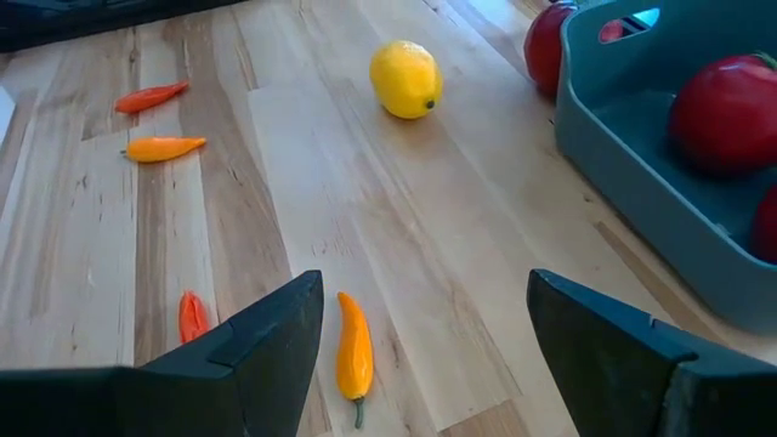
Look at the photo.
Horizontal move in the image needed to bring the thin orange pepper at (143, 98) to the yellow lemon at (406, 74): right.
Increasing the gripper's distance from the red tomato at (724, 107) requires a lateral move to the left.
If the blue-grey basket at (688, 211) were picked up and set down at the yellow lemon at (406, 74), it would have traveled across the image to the left.
